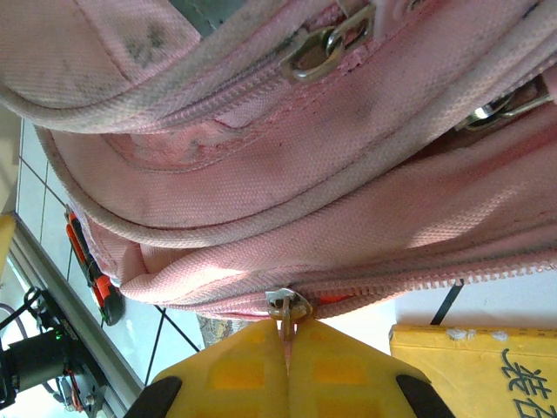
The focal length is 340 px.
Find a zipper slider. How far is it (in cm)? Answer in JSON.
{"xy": [291, 308], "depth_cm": 8.6}
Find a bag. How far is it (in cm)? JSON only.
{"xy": [250, 150], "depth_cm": 8.0}
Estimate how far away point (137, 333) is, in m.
0.361
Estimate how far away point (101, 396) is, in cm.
42.2
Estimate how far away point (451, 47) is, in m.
0.061
